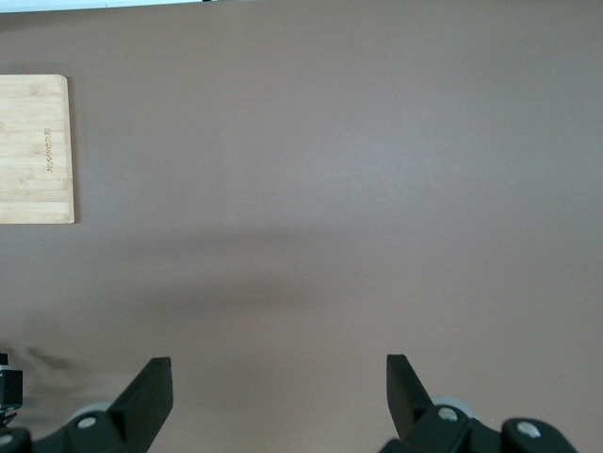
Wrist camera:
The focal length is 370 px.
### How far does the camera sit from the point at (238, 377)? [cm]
Around 62.2 centimeters

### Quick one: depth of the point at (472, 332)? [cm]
Around 59.9 centimeters

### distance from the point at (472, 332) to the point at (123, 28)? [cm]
Around 75.5 centimeters

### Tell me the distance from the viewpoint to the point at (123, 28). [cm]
Around 58.4 centimeters

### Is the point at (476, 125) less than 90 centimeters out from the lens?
Yes

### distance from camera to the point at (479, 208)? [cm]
Around 58.3 centimeters

